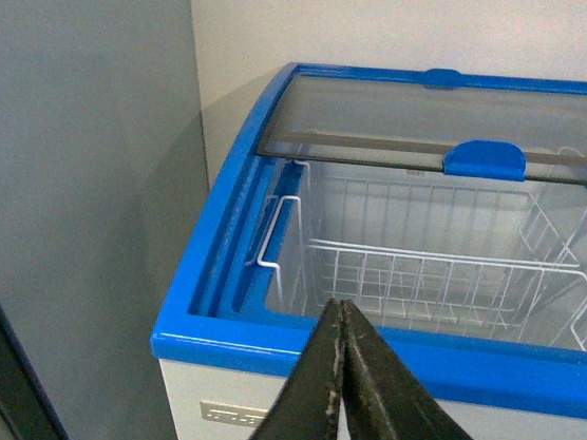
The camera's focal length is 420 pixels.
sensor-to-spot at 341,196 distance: 825 millimetres
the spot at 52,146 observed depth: 427 millimetres
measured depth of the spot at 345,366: 83 millimetres
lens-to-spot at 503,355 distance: 282 millimetres
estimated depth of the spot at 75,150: 462 millimetres
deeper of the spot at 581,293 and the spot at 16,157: the spot at 581,293
